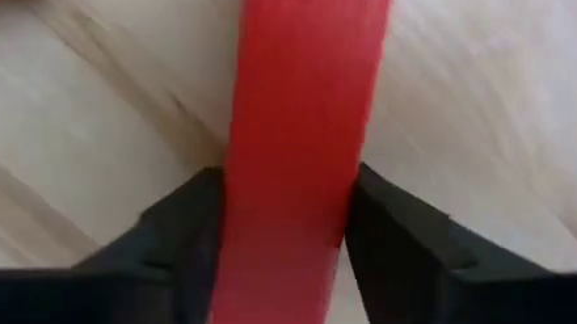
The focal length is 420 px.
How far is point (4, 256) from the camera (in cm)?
10.6
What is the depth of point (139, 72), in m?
0.088
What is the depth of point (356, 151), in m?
0.086
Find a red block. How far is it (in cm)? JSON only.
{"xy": [315, 13], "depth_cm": 7.8}
